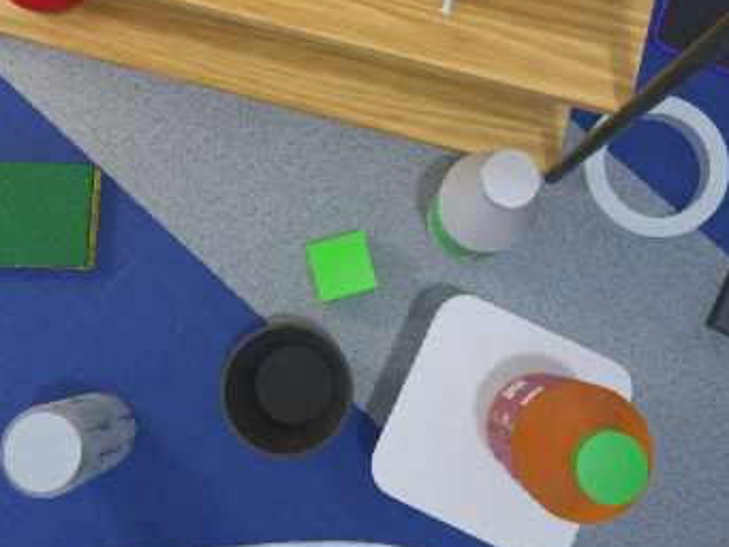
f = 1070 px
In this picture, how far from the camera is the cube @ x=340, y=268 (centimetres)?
73.5 cm
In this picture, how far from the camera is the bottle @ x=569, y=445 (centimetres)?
48.2 cm
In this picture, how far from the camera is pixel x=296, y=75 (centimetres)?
76.8 cm
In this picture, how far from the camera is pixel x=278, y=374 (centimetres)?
76.8 cm
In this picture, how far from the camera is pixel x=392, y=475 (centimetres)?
64.5 cm
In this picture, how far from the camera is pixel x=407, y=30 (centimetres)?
55.0 cm
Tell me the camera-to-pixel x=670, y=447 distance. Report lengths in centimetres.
76.9 cm
